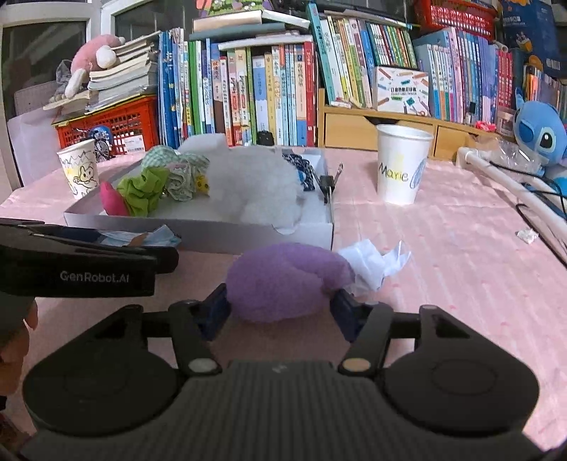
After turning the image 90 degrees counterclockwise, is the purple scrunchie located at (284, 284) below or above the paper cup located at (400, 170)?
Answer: below
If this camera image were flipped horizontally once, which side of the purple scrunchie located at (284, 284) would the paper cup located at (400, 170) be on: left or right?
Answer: left
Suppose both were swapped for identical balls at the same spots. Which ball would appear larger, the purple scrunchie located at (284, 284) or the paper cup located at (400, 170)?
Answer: the purple scrunchie
